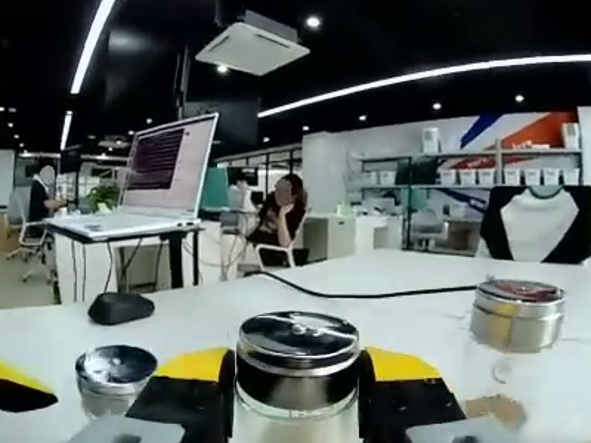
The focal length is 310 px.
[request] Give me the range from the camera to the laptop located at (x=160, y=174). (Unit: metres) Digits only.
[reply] 0.70
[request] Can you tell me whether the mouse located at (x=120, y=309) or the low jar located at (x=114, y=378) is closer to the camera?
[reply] low jar
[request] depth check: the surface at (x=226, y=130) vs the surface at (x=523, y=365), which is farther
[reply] surface at (x=226, y=130)
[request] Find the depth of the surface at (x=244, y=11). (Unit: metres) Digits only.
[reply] 2.39
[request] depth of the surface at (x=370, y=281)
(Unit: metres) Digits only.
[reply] 0.64
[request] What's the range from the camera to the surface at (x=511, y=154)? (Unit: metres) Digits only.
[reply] 3.87
